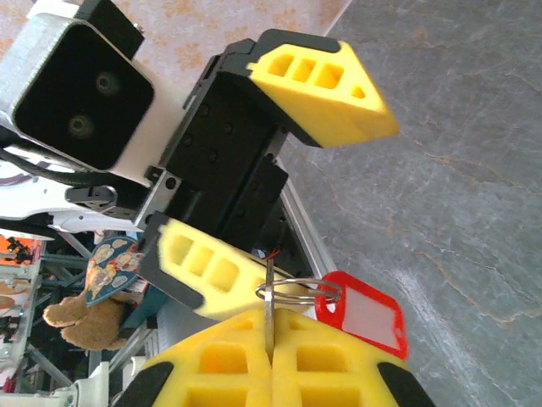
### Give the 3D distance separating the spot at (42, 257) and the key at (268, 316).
141.8 in

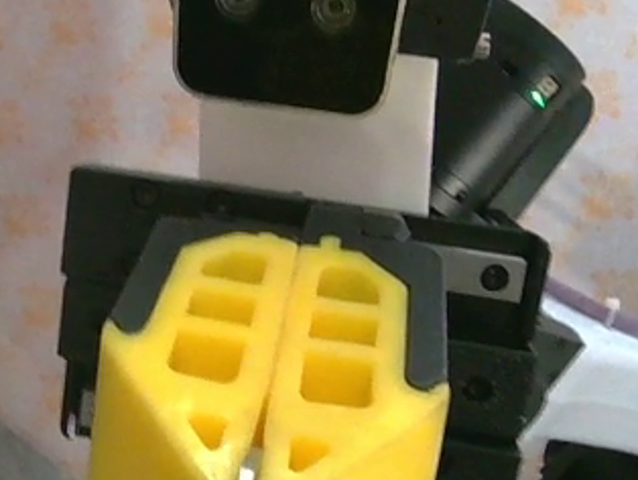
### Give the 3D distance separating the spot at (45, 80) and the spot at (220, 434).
28.4 in

